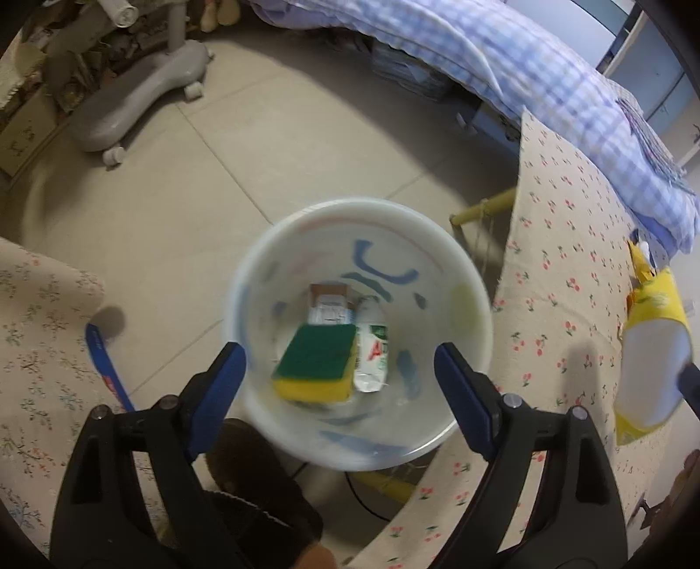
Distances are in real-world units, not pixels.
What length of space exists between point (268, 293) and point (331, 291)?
100 mm

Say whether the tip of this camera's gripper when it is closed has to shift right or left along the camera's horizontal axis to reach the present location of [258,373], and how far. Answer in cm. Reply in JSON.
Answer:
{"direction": "left", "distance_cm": 5.5}

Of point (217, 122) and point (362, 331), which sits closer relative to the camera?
point (362, 331)

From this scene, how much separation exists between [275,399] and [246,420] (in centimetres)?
30.6

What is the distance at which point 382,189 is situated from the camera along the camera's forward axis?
0.58 metres

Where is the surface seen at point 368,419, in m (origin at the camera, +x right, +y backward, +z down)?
(0.026, -0.217, 0.129)

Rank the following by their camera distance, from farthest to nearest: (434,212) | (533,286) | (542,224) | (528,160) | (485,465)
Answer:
(434,212) > (528,160) > (542,224) > (533,286) > (485,465)

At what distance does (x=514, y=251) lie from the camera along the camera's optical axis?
7.93 inches

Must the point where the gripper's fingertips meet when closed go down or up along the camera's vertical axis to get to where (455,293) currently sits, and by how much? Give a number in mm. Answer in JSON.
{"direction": "up", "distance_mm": 21}

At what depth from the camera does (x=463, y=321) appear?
19.7 centimetres

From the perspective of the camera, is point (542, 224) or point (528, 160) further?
point (528, 160)

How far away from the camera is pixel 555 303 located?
0.584ft

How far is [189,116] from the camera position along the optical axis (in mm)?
604

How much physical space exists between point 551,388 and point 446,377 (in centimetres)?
14.7

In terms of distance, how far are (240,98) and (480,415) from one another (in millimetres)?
880

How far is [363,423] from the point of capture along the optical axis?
20.7cm

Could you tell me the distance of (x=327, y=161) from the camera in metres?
0.58

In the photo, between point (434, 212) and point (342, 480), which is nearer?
point (342, 480)

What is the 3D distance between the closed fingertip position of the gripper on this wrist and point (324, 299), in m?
0.18

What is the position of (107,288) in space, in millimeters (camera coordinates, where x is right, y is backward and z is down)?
(-510, -430, 28)

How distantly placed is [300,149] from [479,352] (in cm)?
58.2

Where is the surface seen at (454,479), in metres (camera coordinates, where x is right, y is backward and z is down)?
(0.079, -0.133, 0.140)

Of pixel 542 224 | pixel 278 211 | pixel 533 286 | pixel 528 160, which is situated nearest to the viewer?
pixel 533 286

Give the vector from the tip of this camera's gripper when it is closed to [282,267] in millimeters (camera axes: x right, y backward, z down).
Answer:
(-47, -87, -42)

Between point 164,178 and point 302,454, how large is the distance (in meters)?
0.66

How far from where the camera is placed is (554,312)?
0.575ft

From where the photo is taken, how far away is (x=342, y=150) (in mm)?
601
